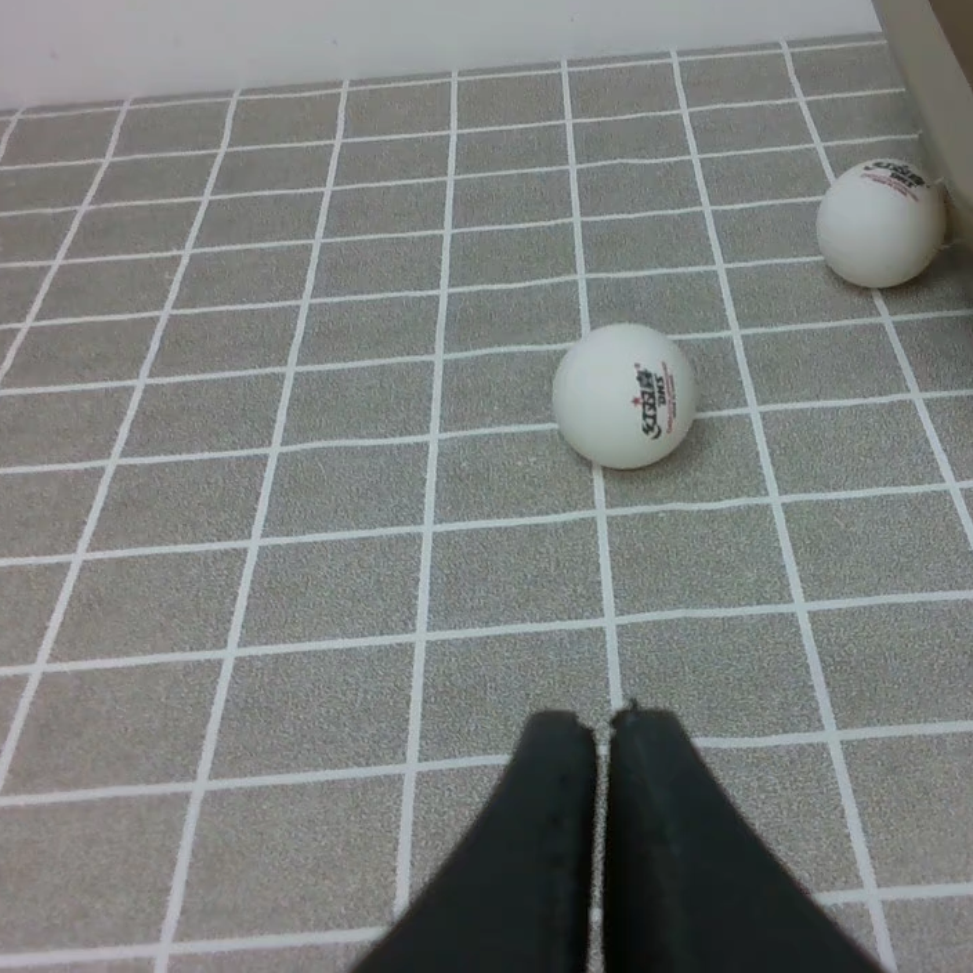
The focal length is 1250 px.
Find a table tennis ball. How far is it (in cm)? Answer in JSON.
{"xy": [626, 383], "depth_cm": 33.5}
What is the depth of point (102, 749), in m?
0.29
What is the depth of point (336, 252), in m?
0.45
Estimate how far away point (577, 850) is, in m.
0.09
